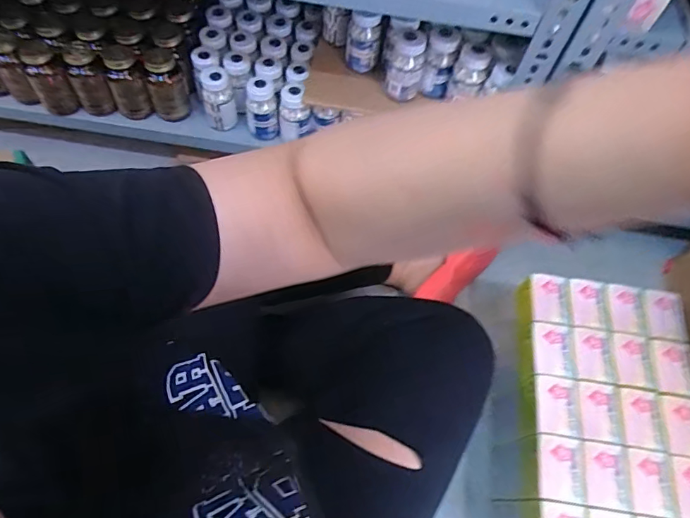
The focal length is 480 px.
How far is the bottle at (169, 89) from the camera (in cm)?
78.8
